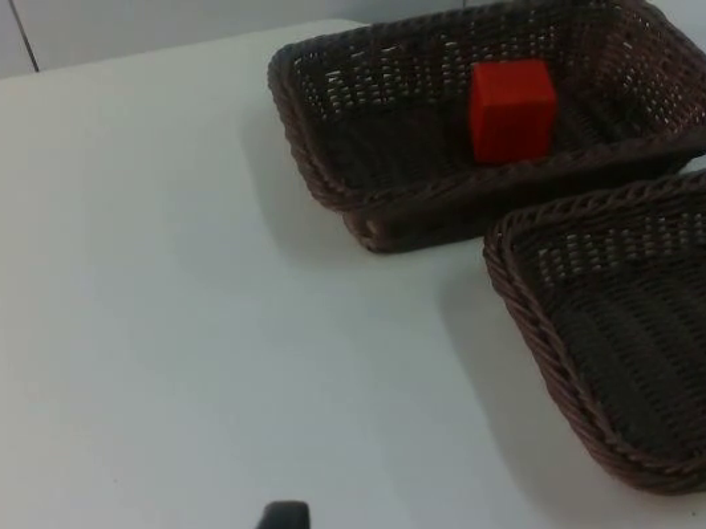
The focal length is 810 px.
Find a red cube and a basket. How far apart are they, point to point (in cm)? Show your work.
Red cube: at (512, 100), depth ≈ 54.1 cm
Basket: at (370, 100), depth ≈ 62.2 cm
Gap in the image plane ≈ 9.3 cm
Depth gap = 62.2 - 54.1 = 8.1 cm
Straight-line distance = √(gap in the image plane² + depth gap²) = √(9.3² + 8.1²) = 12.3 cm
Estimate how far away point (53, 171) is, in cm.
63.0
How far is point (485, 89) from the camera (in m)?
0.550
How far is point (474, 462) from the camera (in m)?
0.447
